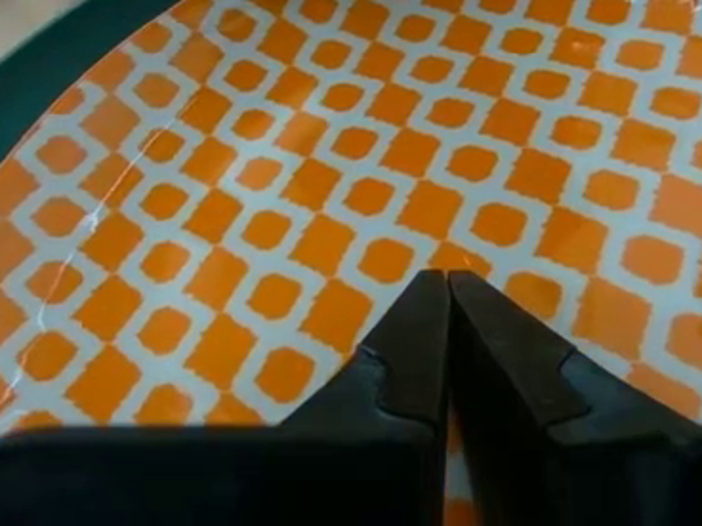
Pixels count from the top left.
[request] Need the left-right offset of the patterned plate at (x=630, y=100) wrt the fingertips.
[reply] Right 4.6 centimeters
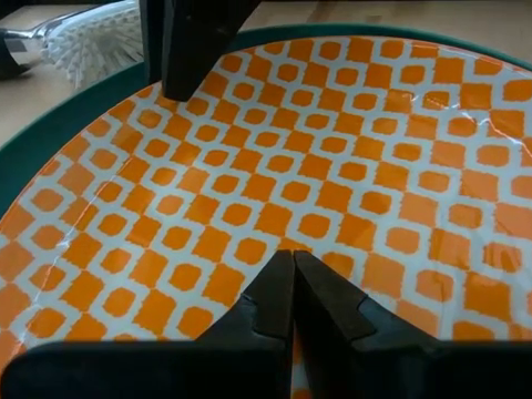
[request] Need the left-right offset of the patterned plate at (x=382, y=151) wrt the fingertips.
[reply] Right 4.0 centimeters
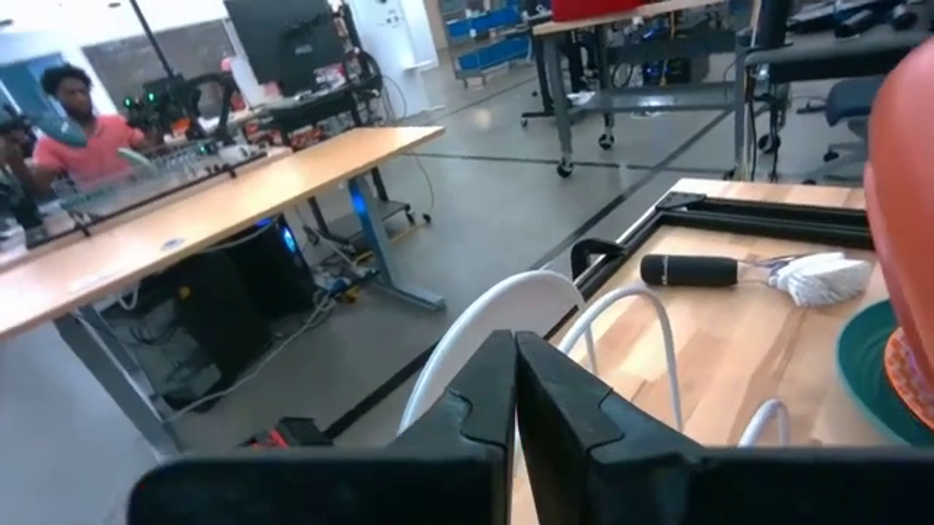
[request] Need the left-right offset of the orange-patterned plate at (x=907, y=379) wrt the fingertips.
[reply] Right 32.6 centimeters
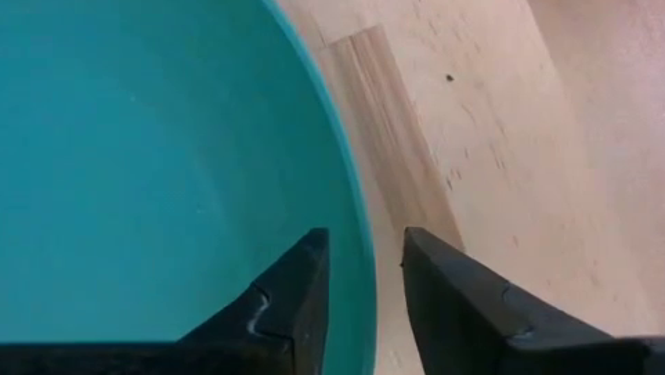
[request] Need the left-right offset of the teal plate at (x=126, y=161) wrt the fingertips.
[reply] Left 8.3 centimeters
